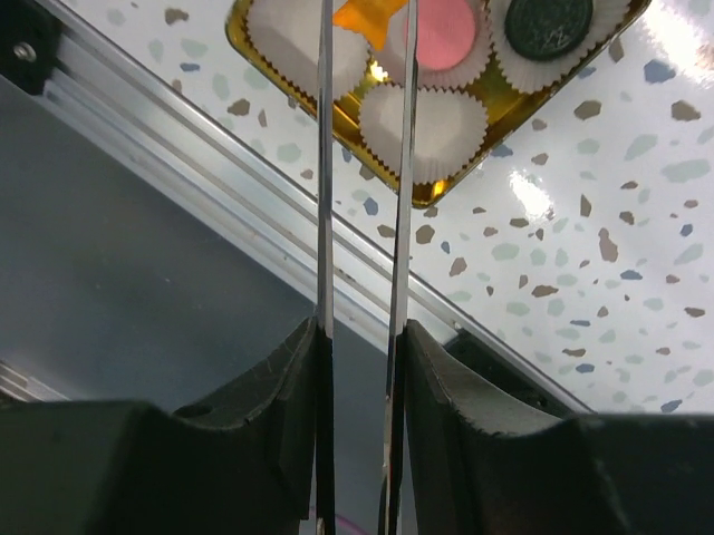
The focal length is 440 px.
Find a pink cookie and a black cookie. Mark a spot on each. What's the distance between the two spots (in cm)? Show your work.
Pink cookie: at (446, 33), depth ≈ 26.9 cm
Black cookie: at (547, 22), depth ≈ 25.0 cm
Gap across the image ≈ 5.5 cm
Depth gap = 26.9 − 25.0 = 1.9 cm
Total distance = √(gap across the image² + depth gap²) = √(5.5² + 1.9²) = 5.8 cm
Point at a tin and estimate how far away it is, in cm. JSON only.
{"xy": [430, 195], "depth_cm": 30.2}
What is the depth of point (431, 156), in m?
0.31
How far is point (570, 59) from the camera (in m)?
0.25
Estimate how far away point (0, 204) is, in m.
0.44
